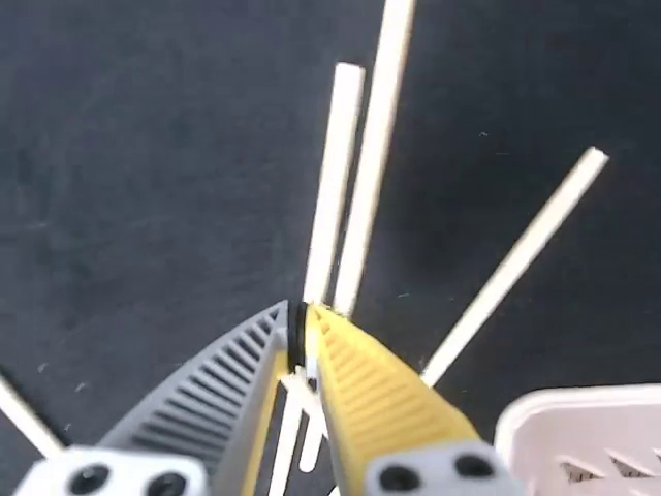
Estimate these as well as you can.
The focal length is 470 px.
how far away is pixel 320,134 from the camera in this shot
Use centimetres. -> 12.9
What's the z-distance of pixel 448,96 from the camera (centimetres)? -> 12.4
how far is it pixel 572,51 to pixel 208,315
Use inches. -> 5.1
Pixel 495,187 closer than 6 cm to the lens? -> No
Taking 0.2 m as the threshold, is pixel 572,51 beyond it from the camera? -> No
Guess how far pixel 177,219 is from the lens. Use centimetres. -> 14.1
